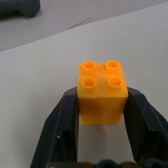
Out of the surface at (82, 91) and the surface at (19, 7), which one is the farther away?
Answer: The surface at (19, 7) is the farther one.
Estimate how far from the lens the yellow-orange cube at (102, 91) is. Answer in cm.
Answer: About 8.4 cm from the camera.
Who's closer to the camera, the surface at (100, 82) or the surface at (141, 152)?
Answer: That would be the surface at (141, 152).
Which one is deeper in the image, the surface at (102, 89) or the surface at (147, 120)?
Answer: The surface at (102, 89), I'd say.
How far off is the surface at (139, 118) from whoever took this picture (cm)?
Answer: 6.6 cm from the camera.
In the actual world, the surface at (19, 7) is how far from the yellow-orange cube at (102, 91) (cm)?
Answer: About 20.7 cm.
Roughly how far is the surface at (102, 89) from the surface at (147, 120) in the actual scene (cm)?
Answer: Close to 3.1 cm.
